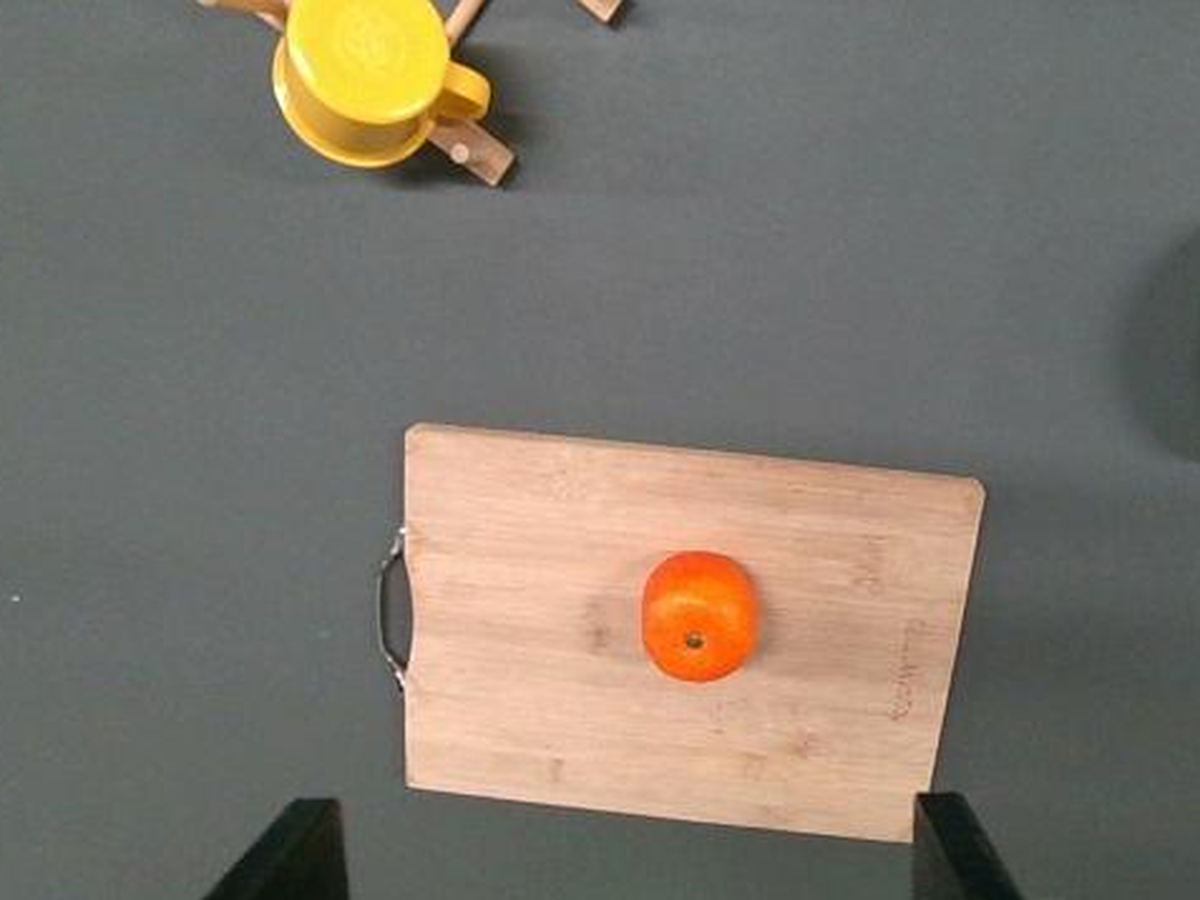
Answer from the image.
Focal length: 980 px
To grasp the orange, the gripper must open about 6.3 centimeters.
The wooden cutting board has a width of 32.4 centimeters.
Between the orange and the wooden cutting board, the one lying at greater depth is the wooden cutting board.
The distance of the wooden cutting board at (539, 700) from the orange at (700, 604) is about 14.7 centimeters.
